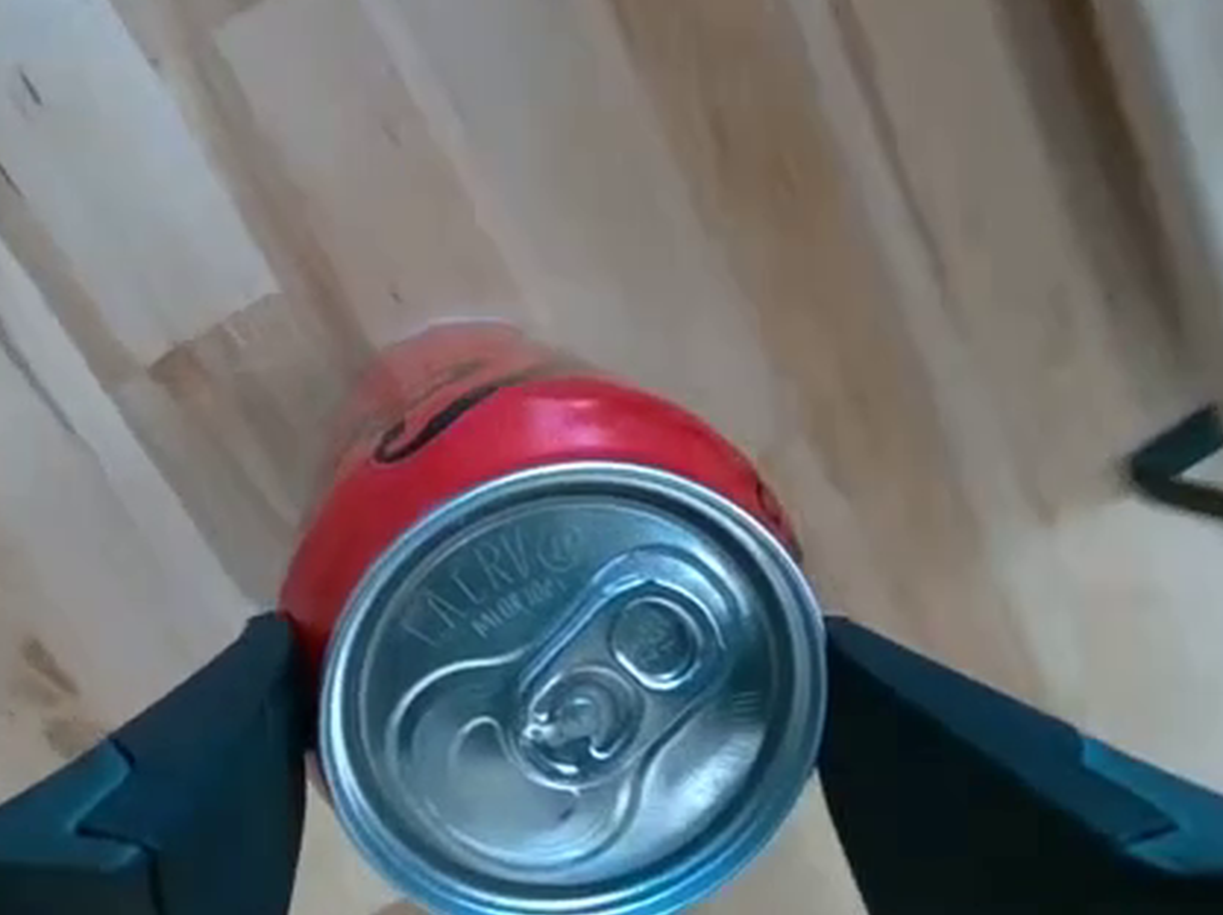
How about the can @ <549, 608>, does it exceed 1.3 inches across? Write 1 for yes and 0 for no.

1

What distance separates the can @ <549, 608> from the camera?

3.9 inches

